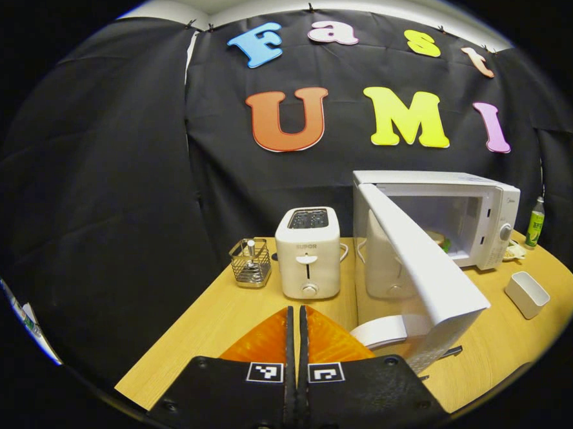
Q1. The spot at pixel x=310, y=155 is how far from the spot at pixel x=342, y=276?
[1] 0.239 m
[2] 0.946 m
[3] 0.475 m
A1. 3

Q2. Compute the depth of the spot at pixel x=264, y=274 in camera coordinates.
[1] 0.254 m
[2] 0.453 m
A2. 2

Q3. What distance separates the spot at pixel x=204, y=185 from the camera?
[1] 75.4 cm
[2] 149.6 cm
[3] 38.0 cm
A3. 1

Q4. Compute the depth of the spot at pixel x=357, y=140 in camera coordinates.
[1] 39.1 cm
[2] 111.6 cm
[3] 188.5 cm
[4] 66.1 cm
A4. 4

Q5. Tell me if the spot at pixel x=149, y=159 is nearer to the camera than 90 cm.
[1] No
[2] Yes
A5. 2

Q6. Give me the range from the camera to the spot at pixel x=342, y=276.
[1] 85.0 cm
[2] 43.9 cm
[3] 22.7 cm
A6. 2

